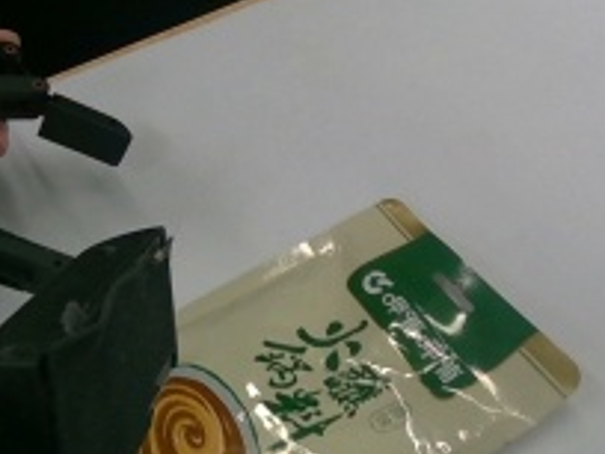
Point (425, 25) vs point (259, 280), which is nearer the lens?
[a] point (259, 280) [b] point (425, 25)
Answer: [a] point (259, 280)
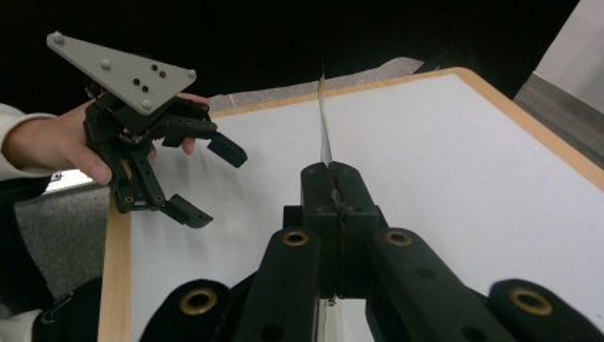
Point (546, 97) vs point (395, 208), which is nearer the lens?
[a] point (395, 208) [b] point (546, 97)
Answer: [a] point (395, 208)
